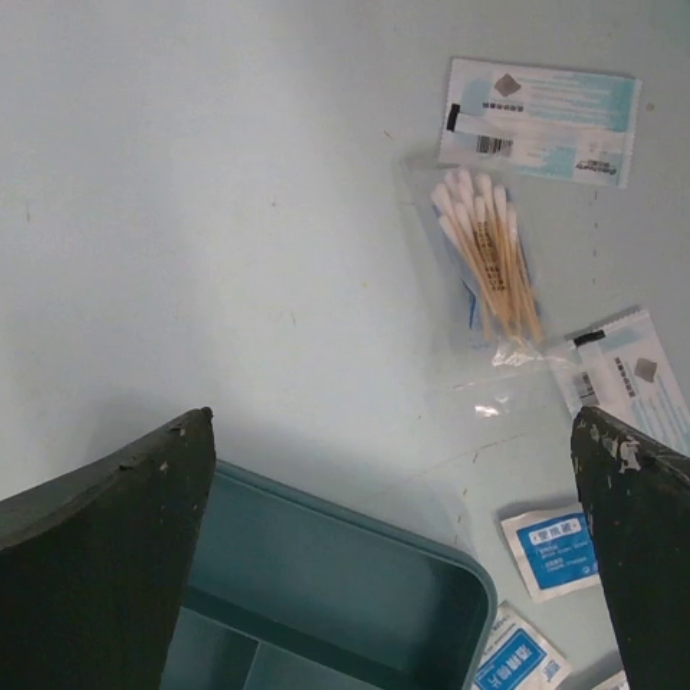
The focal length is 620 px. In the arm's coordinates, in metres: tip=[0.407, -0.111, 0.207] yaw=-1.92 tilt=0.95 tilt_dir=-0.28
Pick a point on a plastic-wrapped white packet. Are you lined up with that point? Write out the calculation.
Plastic-wrapped white packet: pixel (551, 545)
Spot straight below the gripper: (431, 406)
Offset right in the image ≈ 0.063 m
Offset up in the image ≈ -0.074 m
Image right, in the arm's axes = (cos(yaw), sin(yaw)) = (cos(-1.92), sin(-1.92)) = (-0.342, -0.940)
Image up, in the arm's axes = (-sin(yaw), cos(yaw)) = (0.940, -0.342)
Move = offset right × image right + offset up × image up = 0.063 × (-0.342, -0.940) + (-0.074) × (0.940, -0.342) = (-0.091, -0.034) m
New position = tip + move = (0.407, -0.111) + (-0.091, -0.034) = (0.316, -0.145) m
Length of the move = √((-0.091)² + (-0.034)²) = 0.097 m
Lined up (within 0.02 m)? 0.097 ≥ 0.02, so no
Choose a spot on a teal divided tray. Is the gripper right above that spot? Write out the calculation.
Teal divided tray: pixel (331, 604)
Spot straight below the gripper: (431, 406)
Offset right in the image ≈ -0.057 m
Offset up in the image ≈ -0.108 m
Image right, in the arm's axes = (cos(yaw), sin(yaw)) = (cos(-1.92), sin(-1.92)) = (-0.342, -0.940)
Image up, in the arm's axes = (-sin(yaw), cos(yaw)) = (0.940, -0.342)
Move = offset right × image right + offset up × image up = -0.057 × (-0.342, -0.940) + (-0.108) × (0.940, -0.342) = (-0.082, 0.091) m
New position = tip + move = (0.407, -0.111) + (-0.082, 0.091) = (0.325, -0.020) m
Length of the move = √((-0.082)² + 0.091²) = 0.122 m
Lined up (within 0.02 m)? 0.122 ≥ 0.02, so no
